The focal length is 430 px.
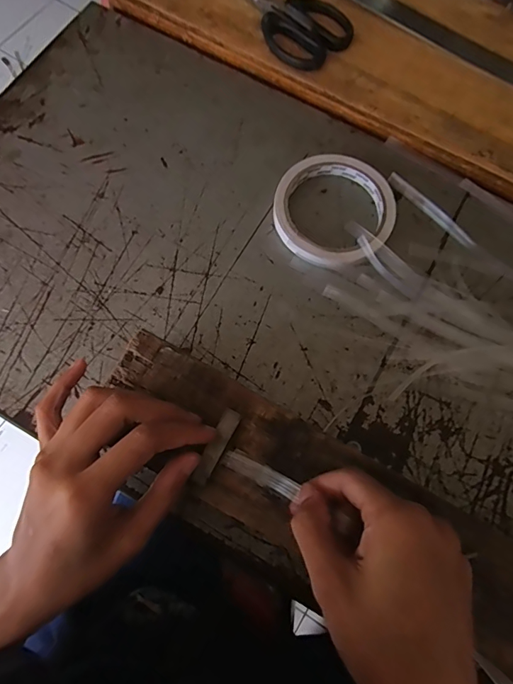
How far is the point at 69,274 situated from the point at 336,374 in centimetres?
21.5

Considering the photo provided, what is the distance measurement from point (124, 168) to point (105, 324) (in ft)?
0.447

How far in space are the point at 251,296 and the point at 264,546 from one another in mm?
176

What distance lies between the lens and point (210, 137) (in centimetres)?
37.0

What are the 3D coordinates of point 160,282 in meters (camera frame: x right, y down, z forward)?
(-0.074, -0.045, 0.330)

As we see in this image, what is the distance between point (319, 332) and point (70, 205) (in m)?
0.222

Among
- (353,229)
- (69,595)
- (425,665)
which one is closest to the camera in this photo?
(425,665)

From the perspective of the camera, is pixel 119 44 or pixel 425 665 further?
pixel 119 44

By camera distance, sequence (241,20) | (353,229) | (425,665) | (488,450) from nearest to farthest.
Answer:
(425,665), (488,450), (353,229), (241,20)

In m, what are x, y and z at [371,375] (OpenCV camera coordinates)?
(0.084, 0.025, 0.315)

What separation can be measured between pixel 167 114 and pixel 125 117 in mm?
36

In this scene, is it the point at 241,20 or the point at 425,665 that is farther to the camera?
the point at 241,20

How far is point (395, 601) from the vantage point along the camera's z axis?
16.6 centimetres

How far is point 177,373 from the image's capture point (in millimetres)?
260

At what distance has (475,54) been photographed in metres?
0.394

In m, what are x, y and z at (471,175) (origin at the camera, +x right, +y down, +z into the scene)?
(0.182, -0.140, 0.364)

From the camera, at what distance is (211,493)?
0.798ft

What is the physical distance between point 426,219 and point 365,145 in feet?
0.283

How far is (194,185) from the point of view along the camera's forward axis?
356mm

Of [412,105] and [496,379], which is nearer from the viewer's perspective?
[496,379]

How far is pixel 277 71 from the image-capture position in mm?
382

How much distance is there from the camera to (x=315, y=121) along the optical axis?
0.380m

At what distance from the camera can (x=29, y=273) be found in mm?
328
